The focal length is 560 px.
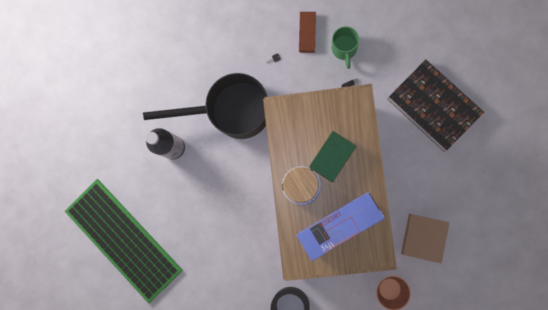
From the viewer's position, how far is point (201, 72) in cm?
160.6

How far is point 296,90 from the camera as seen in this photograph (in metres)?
1.577

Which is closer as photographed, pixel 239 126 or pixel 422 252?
pixel 422 252

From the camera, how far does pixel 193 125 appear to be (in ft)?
5.223

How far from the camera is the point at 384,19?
157.7 centimetres

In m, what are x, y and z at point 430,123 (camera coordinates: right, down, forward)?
(0.420, -0.086, 1.500)

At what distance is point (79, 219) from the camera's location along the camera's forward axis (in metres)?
1.575

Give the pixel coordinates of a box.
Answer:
(340, 226)

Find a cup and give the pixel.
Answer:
[393, 292]

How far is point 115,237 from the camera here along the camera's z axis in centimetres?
156.3

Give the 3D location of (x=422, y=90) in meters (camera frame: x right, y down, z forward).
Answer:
(0.402, -0.174, 1.511)

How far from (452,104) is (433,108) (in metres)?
0.051

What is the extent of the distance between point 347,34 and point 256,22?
0.866ft

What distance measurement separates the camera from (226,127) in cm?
157.9

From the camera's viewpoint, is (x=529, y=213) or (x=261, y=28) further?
(x=261, y=28)

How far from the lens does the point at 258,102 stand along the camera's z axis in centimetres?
157.9

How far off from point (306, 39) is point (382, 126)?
32.4 centimetres

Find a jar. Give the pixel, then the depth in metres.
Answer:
(301,185), 1.185 metres

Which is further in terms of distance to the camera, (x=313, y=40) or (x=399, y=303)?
(x=313, y=40)

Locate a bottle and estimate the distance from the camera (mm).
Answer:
(165, 143), 1427 mm

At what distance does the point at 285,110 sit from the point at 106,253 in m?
0.671
